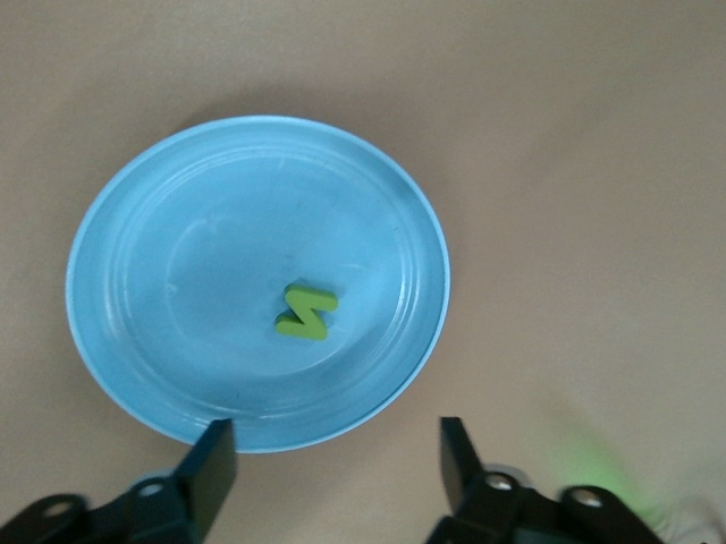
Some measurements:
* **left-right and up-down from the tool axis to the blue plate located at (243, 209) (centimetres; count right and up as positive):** [-5.2, 8.5]
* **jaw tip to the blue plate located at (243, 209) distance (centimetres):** 12.5
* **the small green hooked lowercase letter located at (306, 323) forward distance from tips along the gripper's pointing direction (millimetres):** 94
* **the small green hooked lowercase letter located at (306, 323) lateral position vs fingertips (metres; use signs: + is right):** -0.022
